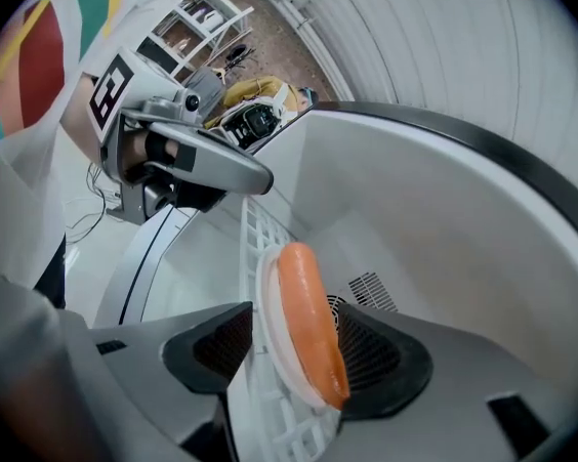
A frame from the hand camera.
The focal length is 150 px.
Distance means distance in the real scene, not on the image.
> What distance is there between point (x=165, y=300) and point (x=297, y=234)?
304 millimetres.
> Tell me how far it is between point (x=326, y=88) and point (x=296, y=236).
2800 millimetres.
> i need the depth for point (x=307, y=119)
183 millimetres.
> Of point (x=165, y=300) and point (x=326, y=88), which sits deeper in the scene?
Point (x=326, y=88).
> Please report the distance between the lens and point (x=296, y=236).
312 millimetres.
